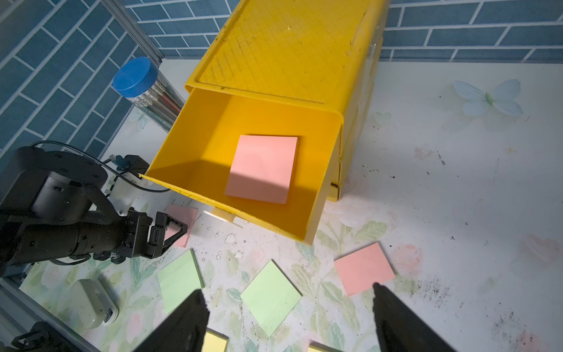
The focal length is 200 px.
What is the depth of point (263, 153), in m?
0.239
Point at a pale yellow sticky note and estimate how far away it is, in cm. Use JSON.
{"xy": [214, 341], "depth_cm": 32.4}
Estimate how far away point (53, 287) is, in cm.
43.8
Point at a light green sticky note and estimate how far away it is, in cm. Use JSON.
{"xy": [270, 296], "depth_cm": 33.0}
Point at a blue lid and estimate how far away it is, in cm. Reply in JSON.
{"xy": [135, 76], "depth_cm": 29.8}
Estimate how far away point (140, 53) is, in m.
0.674
